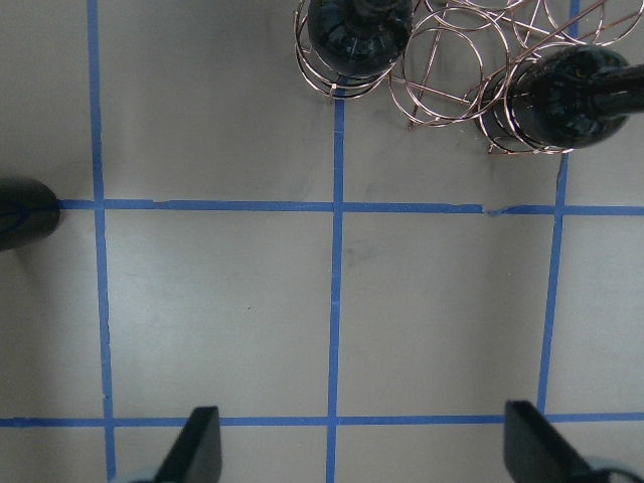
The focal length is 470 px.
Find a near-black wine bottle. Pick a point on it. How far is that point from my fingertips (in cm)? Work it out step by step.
Where the fingertips would meet: at (359, 413), depth ≈ 16.0 cm
Near-black wine bottle: at (358, 37), depth ≈ 29.3 cm
Ahead = object depth − fingertip depth = 29.3 − 16.0 = 13.3 cm
Right of the fingertips ≈ 0.9 cm
Down from the fingertips ≈ -18.7 cm
Distance = √(ahead² + right² + down²) = √(13.3² + 0.9² + (-18.7)²) = 23.0 cm
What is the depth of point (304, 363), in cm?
50.6
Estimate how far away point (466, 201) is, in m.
0.490
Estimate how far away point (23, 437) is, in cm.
50.2
